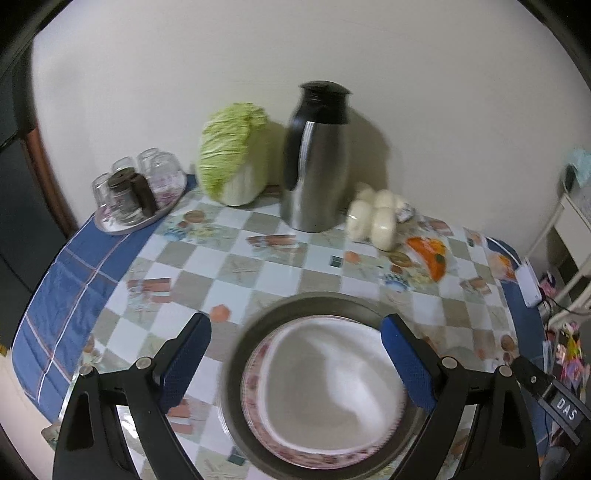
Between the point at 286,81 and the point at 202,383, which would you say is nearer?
the point at 202,383

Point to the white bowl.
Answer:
(332,377)

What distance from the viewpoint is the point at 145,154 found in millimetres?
476

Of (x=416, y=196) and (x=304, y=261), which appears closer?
(x=304, y=261)

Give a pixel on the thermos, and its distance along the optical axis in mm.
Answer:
[318, 159], 347 mm

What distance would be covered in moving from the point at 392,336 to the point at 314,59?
0.475 m

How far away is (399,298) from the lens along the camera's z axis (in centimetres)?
35.4

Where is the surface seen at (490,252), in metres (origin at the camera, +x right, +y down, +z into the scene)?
(0.518, -0.004, 0.436)

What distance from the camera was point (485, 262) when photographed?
427mm

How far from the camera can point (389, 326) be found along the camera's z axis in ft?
0.342

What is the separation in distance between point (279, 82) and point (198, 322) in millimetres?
471

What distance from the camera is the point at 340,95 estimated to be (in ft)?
0.909

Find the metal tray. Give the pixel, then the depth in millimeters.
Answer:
(236, 369), 211 millimeters

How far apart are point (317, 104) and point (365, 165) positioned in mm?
231

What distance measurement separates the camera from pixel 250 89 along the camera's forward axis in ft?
1.267

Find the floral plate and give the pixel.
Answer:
(259, 425)

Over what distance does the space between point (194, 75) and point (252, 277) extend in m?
0.479

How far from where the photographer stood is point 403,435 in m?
0.167

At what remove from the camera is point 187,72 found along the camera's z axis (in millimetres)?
357

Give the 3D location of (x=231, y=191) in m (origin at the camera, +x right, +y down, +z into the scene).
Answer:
(-0.124, -0.122, 0.423)

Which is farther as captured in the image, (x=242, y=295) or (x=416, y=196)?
(x=416, y=196)
